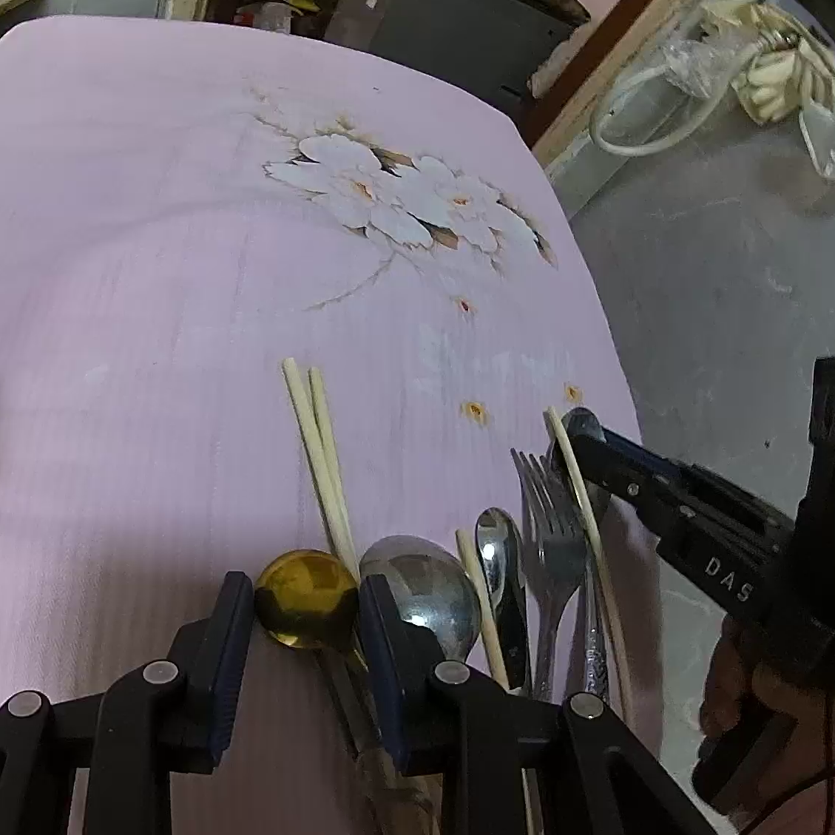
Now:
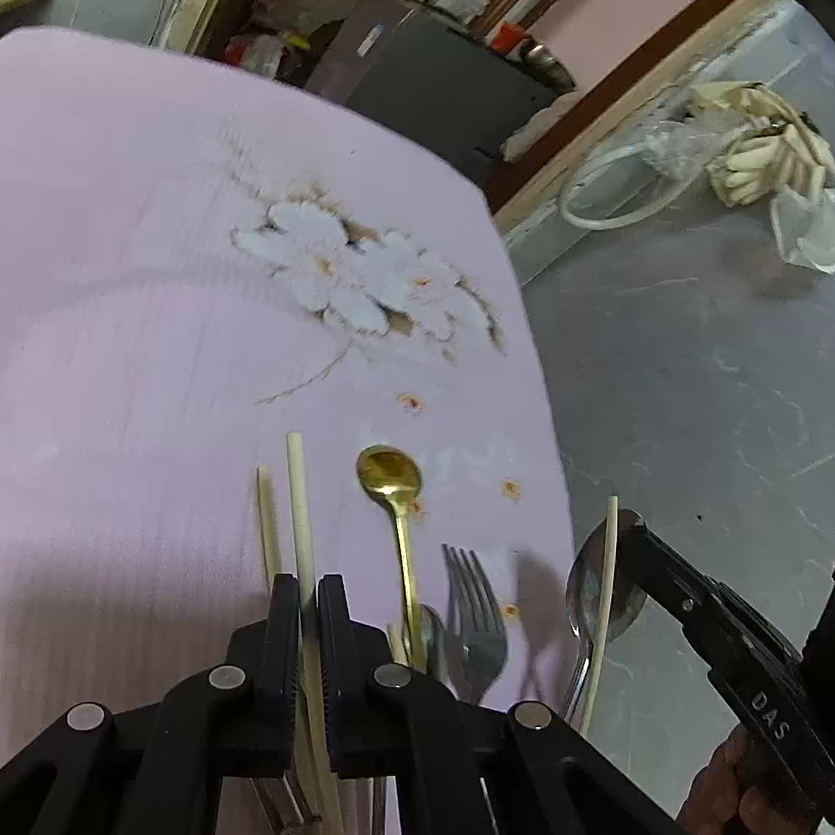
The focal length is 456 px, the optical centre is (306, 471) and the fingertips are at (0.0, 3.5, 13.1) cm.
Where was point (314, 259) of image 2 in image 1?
[350, 183]
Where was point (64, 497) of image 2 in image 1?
[116, 414]
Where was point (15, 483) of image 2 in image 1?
[66, 406]
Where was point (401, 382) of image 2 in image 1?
[452, 289]
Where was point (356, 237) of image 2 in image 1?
[389, 163]
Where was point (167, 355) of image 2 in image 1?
[212, 274]
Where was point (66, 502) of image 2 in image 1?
[117, 419]
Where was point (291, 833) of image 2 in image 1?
[364, 759]
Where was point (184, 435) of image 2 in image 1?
[235, 345]
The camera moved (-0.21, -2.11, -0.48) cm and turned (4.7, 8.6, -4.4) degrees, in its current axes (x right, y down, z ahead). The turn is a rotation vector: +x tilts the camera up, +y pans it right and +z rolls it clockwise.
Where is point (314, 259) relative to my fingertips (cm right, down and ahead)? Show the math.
In image 1: (350, 183)
Lens distortion: too large to triangulate
Depth by eye ≈ 23.0 cm
Right of the camera ≈ 0.5 cm
Down from the camera ≈ -11.6 cm
Offset = (right, down, depth) - fingertips = (0.5, -11.6, 23.0) - (0.0, 3.5, 13.1) = (0.5, -15.1, 9.9) cm
Between the fingers? no
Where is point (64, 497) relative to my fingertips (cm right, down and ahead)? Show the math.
In image 1: (116, 414)
Lens distortion: too large to triangulate
Depth by eye ≈ 13.1 cm
Right of the camera ≈ -7.7 cm
Down from the camera ≈ 0.8 cm
Offset = (right, down, depth) - fingertips = (-7.7, 0.8, 13.1) - (0.0, 3.5, 13.1) = (-7.7, -2.7, 0.0) cm
Between the fingers? no
